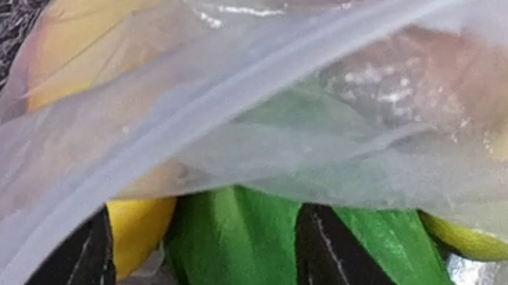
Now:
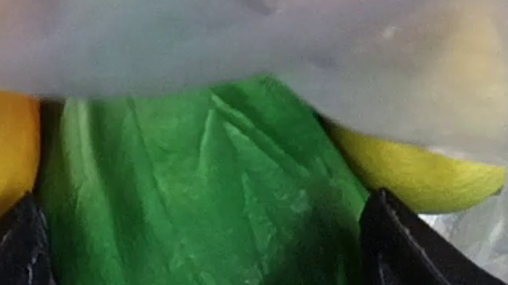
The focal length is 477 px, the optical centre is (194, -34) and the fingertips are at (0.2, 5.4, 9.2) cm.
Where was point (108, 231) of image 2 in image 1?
[248, 252]
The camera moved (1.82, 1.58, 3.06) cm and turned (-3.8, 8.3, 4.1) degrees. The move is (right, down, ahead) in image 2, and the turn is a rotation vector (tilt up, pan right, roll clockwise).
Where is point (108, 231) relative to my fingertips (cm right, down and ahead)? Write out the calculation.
In image 1: (248, 252)
Lens distortion: too large to triangulate
Estimated depth ~ 8.6 cm
Right of the camera ~ -1.8 cm
Down from the camera ~ 5.4 cm
From the fingertips = (right, down, depth) - fingertips = (-1.8, 5.4, 8.6) - (0.2, 5.4, 9.2) = (-2.0, 0.0, -0.6) cm
Would the fingertips close on that exact spot? yes
